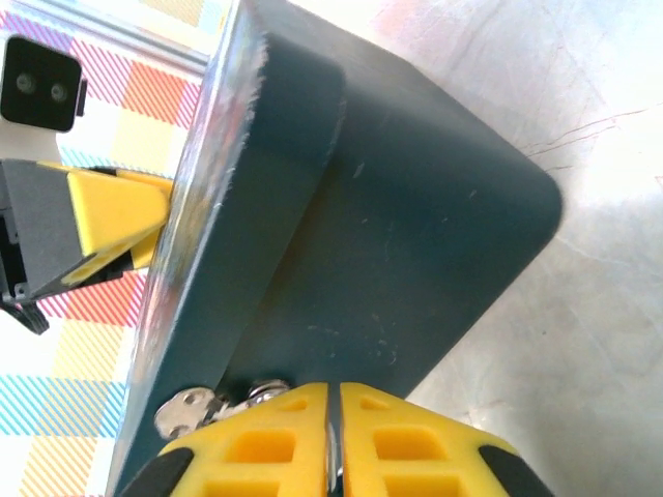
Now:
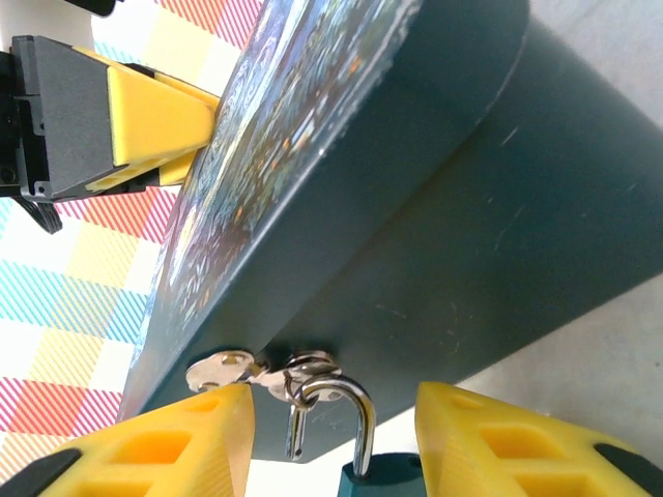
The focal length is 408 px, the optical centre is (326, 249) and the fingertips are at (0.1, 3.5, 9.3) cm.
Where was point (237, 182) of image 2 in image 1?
[180, 244]
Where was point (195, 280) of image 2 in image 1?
[155, 334]
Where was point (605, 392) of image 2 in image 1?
[515, 368]
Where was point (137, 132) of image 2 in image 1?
[100, 223]
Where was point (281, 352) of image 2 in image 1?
[241, 387]
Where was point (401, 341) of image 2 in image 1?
[343, 357]
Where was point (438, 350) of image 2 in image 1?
[379, 361]
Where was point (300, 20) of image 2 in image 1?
[212, 108]
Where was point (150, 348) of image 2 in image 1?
[129, 413]
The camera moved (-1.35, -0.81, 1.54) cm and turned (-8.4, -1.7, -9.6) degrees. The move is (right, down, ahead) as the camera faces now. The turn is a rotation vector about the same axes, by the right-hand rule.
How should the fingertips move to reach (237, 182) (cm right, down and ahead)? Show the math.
In image 1: (180, 244)
Lens distortion: small
With the camera's turn undone = (180, 244) rotated by (8.4, 1.7, 9.6) degrees = (199, 161)
Disparity in x = 199 - 237 = -38 px
Pixels from centre = 199 - 326 = -127 px
Depth = (focal length · move right - pixels from centre · move ahead) / disparity = (408 · (-1.35) - (-127) · 1.54) / (-38) = (-550.8 - (-195.58)) / (-38) = -355.22 / (-38) = 9.3 cm
Right of the camera = (x - centre x) · depth / focal length = (237 - 326) · 9.3 / 408 = -2.0 cm
Down from the camera = (y - centre y) · depth / focal length = (182 - 249) · 9.3 / 408 = -1.5 cm
Offset = (right, down, depth) - fingertips = (-2.0, -1.5, 9.3) - (0.1, 3.5, 9.3) = (-2.1, -5.0, 0.0) cm
Between the fingers? no
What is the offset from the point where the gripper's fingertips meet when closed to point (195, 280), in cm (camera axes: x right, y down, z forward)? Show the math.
In image 1: (155, 334)
Lens distortion: small
With the camera's turn undone = (155, 334) rotated by (8.4, 1.7, 9.6) degrees = (165, 245)
Disparity in y = 245 - 280 = -35 px
Pixels from centre = 245 - 249 = -4 px
Depth = (focal length · move down - pixels from centre · move ahead) / disparity = (408 · (-0.81) - (-4) · 1.54) / (-35) = (-330.48 - (-6.16)) / (-35) = -324.32 / (-35) = 9.3 cm
Right of the camera = (x - centre x) · depth / focal length = (195 - 326) · 9.3 / 408 = -3.0 cm
Down from the camera = (y - centre y) · depth / focal length = (280 - 249) · 9.3 / 408 = 0.7 cm
Offset = (right, down, depth) - fingertips = (-3.0, 0.7, 9.3) - (0.1, 3.5, 9.3) = (-3.1, -2.8, 0.0) cm
Between the fingers? no
